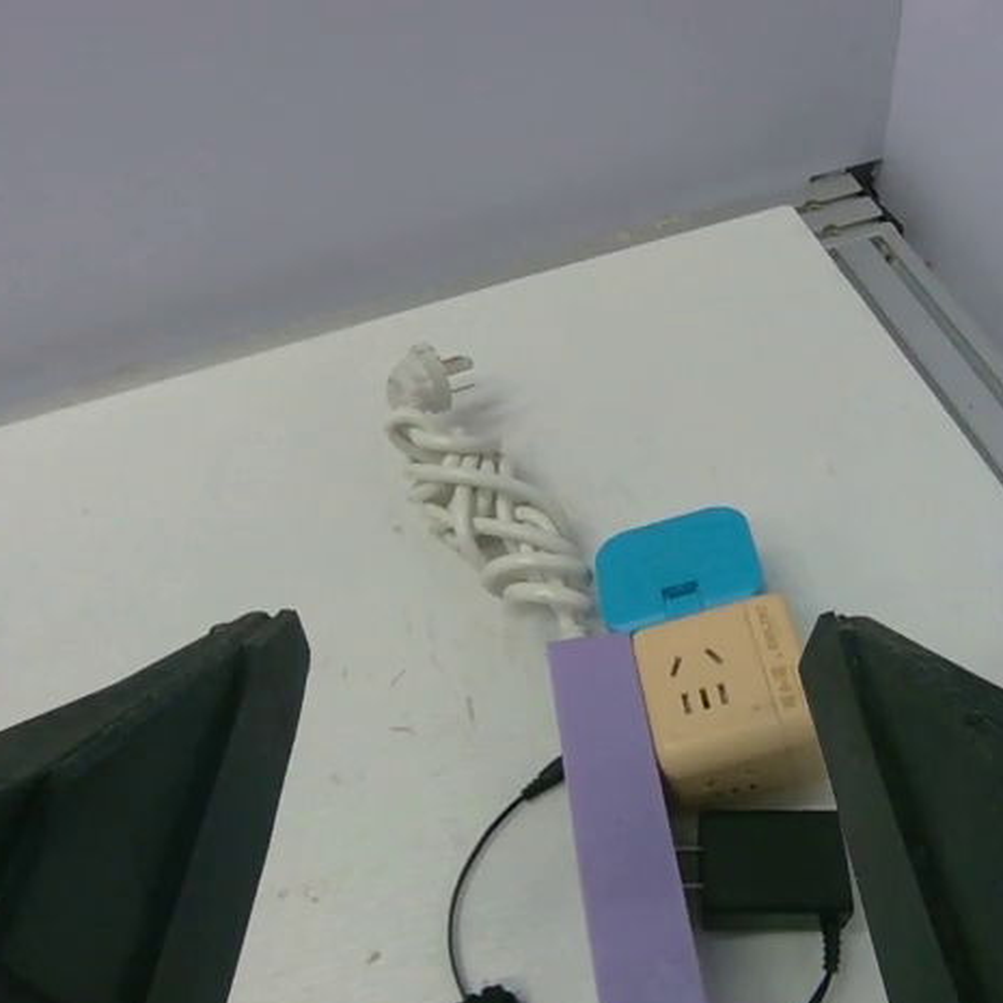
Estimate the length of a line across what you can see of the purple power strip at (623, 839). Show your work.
Physical size ≈ 3.0 cm
Opposite edges: (576, 848), (669, 831)
Apparent size = √((669 − 576)² + (848 − 831)²) = 95 px
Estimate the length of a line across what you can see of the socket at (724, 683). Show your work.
Physical size ≈ 6.6 cm
Opposite edges: (706, 611), (752, 795)
Apparent size = √((752 − 706)² + (795 − 611)²) = 190 px
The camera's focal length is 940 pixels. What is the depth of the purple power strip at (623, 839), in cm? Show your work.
Depth = focal length × physical size / apparent size = 940 × 3.0 / 95 = 29.7 cm
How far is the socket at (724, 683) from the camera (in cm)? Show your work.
Depth = focal length × physical size / apparent size = 940 × 6.6 / 190 = 32.7 cm
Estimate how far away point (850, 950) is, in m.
0.32
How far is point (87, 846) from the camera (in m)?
0.08
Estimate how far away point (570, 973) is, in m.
0.33
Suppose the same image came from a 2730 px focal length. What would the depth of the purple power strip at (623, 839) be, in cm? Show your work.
Depth = focal length × physical size / apparent size = 2730 × 3.0 / 95 = 86.2 cm
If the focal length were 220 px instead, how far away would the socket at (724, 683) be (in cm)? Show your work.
Depth = focal length × physical size / apparent size = 220 × 6.6 / 190 = 7.6 cm
